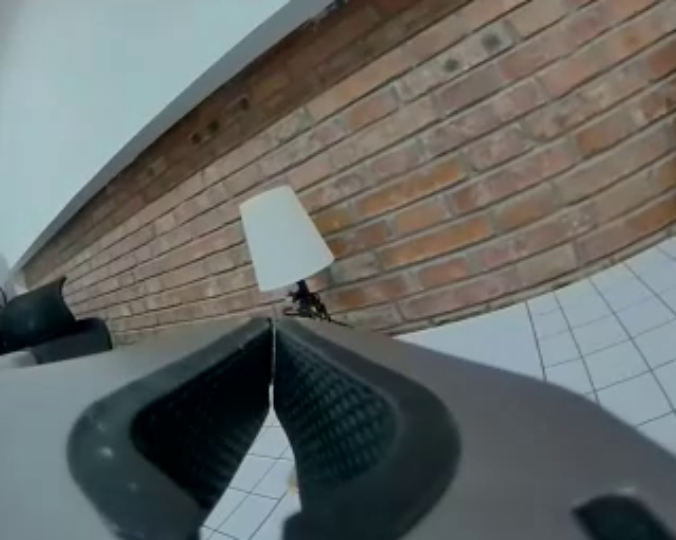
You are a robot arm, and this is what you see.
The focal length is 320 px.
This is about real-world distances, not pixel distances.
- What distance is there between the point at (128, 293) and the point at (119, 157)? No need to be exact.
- 61 centimeters
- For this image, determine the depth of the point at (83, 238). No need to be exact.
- 122 centimeters
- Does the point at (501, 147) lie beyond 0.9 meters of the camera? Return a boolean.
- False
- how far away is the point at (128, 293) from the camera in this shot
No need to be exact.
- 116 centimeters
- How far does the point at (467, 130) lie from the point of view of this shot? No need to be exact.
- 55 centimeters
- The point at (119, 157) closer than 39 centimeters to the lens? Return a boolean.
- False
